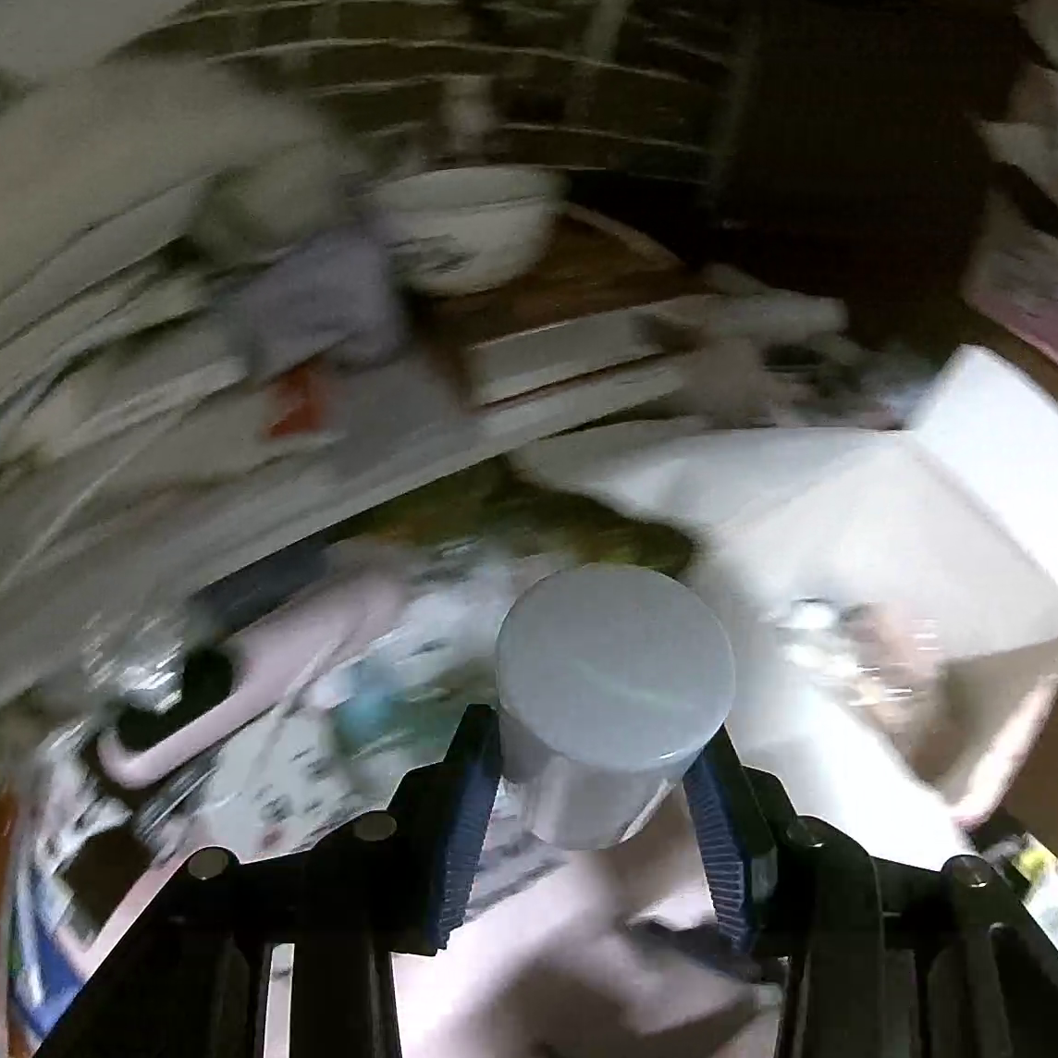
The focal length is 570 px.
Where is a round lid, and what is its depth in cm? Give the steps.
Pixel: (617, 668)
Edge pixels: (497, 669), (732, 669)
Apparent size = 732 − 497 = 235 px
True size ≈ 3.9 cm
Depth = focal length × true size / apparent size = 570 × 3.9 / 235 = 9.5 cm
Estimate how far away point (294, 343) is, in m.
0.25
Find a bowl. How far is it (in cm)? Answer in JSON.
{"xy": [468, 229], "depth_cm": 25.7}
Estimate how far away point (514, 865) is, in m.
0.24
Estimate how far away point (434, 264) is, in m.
0.27
